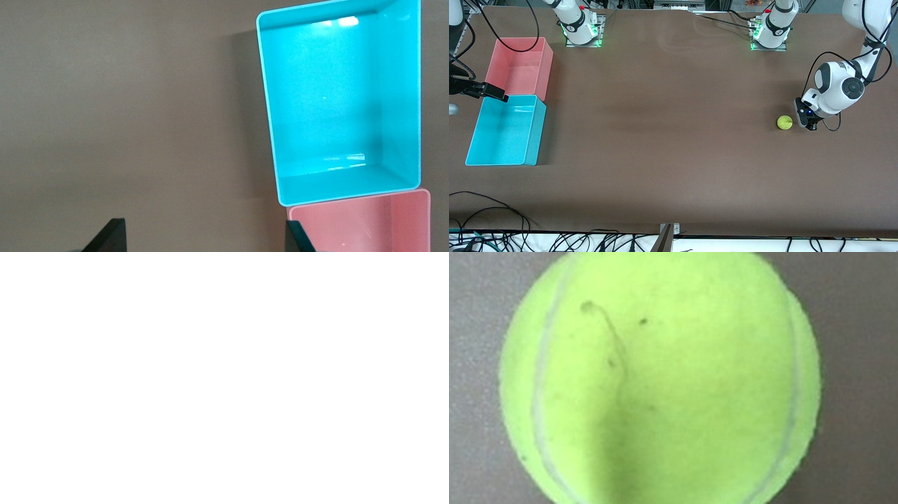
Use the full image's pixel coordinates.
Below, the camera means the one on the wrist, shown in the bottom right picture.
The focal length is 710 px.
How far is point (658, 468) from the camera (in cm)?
11.8
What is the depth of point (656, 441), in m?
0.117
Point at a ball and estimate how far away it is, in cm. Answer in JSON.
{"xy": [659, 382], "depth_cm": 11.5}
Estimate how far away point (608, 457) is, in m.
0.118
